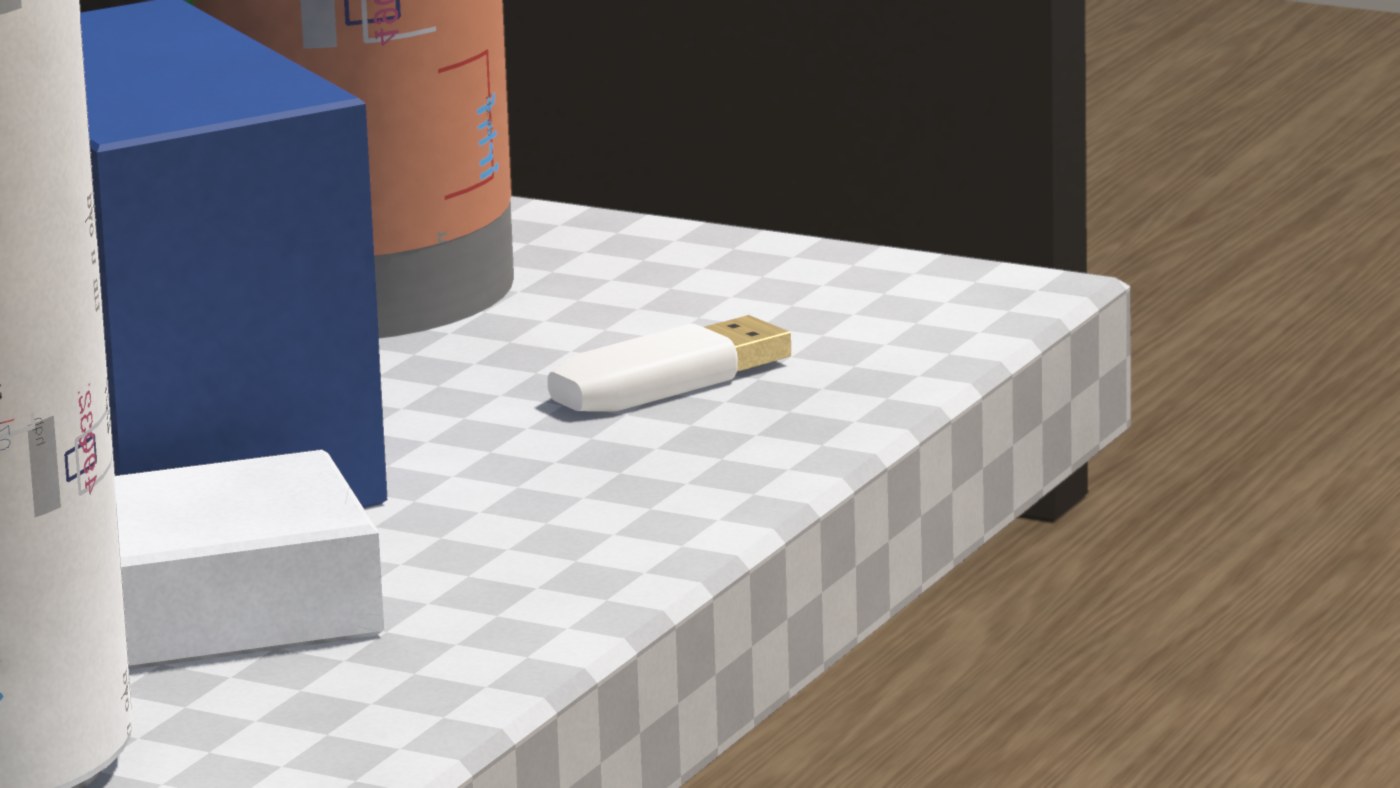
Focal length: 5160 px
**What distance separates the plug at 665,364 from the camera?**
33.3 inches.

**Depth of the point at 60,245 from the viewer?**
26.7 inches.

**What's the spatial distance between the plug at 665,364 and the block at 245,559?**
4.7 inches.

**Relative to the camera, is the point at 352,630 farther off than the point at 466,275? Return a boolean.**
False

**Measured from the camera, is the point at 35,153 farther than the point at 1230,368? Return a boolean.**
False

